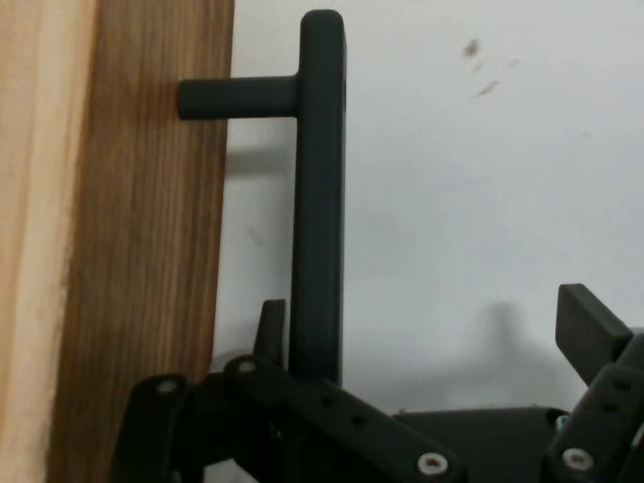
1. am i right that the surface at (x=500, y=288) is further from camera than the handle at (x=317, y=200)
Yes
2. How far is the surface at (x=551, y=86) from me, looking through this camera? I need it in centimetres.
24.5cm
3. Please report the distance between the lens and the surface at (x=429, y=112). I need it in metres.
0.251m
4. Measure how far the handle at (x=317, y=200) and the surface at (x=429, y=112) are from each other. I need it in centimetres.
9.8cm
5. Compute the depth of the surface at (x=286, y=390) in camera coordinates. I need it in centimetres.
12.2cm
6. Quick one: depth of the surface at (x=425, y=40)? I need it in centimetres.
25.9cm
